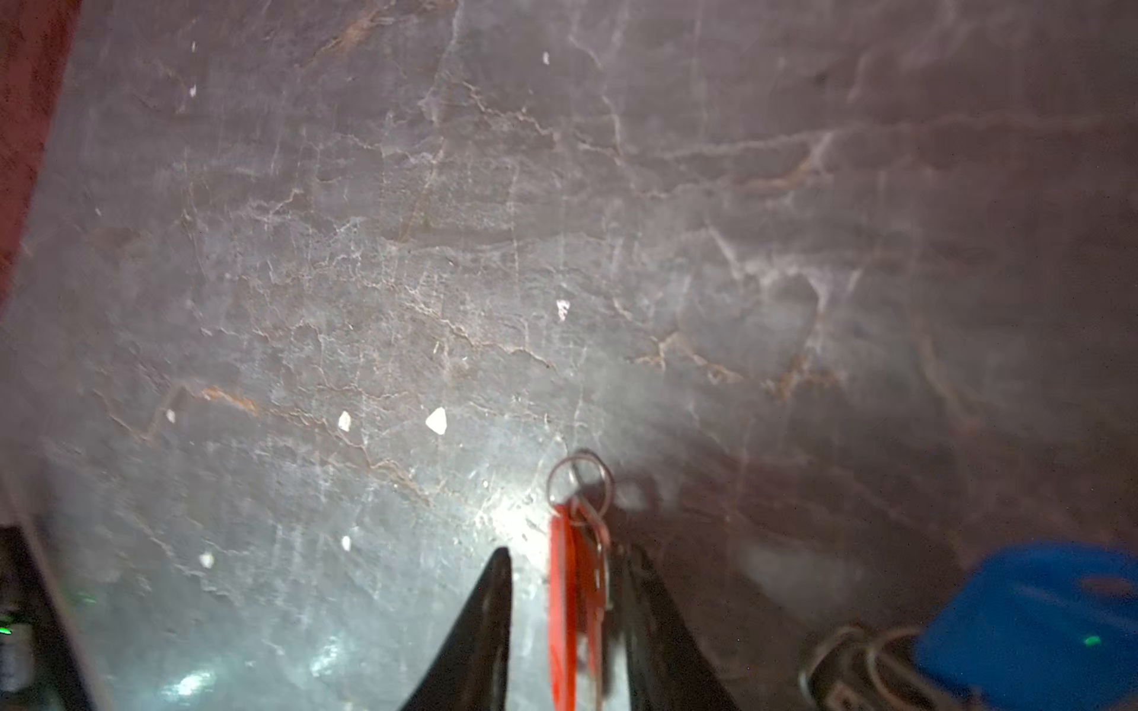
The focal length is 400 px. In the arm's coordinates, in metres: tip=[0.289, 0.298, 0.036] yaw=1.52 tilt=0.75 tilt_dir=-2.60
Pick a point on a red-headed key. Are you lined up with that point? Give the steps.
Red-headed key: pixel (569, 603)
Going straight down, the gripper lands at: (580, 555)
Error right in the picture ≈ 0.000 m
Error up in the picture ≈ -0.010 m
Picture right, in the arm's axes = (cos(yaw), sin(yaw)) = (cos(1.52), sin(1.52)) = (0.051, 0.999)
Picture up, in the arm's axes = (-sin(yaw), cos(yaw)) = (-0.999, 0.051)
Move = error right × picture right + error up × picture up = 0.000 × (0.051, 0.999) + (-0.010) × (-0.999, 0.051) = (0.010, -0.001) m
Target = tip + move = (0.289, 0.298) + (0.010, -0.001) = (0.299, 0.297) m
Length of the move = √(0.010² + (-0.001)²) = 0.010 m
Lined up (within 0.02 m)? 0.010 < 0.02, so yes
